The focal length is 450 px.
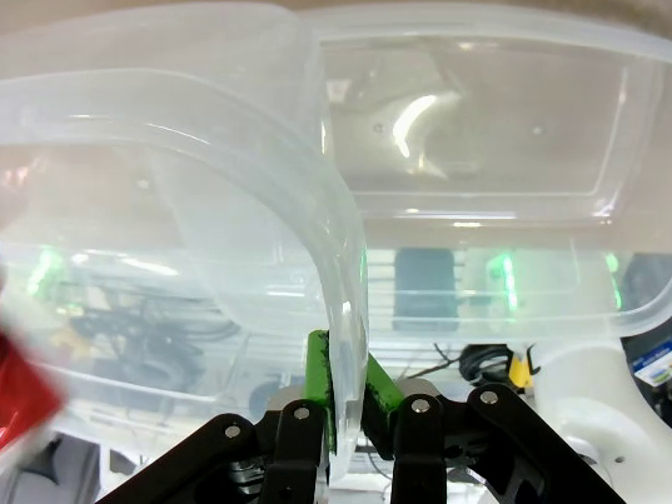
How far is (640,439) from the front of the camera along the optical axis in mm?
322

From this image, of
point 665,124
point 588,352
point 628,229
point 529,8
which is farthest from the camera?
point 588,352

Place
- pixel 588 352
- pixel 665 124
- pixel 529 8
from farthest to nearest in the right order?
pixel 588 352 > pixel 665 124 > pixel 529 8

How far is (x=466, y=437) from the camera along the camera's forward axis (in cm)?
10.2

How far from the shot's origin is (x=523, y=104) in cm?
27.1

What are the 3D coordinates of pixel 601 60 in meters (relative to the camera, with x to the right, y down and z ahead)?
(0.169, -0.122, 0.238)

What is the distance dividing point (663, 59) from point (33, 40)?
38.0 cm

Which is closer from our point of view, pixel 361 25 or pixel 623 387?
pixel 361 25

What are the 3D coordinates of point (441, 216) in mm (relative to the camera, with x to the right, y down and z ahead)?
(82, -27, 347)

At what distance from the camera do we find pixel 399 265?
0.370 metres

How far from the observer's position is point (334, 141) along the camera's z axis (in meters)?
0.309

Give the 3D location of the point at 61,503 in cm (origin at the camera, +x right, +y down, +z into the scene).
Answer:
(-185.1, 170.2, 234.2)

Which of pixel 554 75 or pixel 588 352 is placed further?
pixel 588 352

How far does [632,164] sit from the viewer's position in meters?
0.288

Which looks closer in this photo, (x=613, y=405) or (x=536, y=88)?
(x=536, y=88)

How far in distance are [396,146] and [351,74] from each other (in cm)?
6.2

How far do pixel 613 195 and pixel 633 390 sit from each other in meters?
0.198

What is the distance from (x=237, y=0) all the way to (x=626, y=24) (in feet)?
0.791

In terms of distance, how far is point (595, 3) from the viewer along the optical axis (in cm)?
21.2

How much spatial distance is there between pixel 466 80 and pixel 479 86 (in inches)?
0.41

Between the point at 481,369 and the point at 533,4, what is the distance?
61.5cm

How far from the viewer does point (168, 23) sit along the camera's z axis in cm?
24.1

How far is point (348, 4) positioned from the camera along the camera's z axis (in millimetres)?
238
